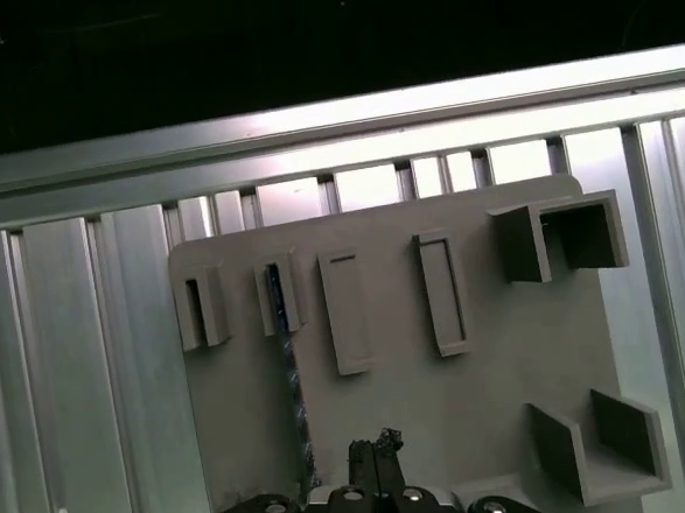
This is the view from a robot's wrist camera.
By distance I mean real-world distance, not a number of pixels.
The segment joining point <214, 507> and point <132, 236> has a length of 13.9 cm.
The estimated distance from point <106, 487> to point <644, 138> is 32.6 cm.
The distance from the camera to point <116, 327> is 22.6 cm.
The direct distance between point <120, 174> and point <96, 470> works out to 14.9 cm.
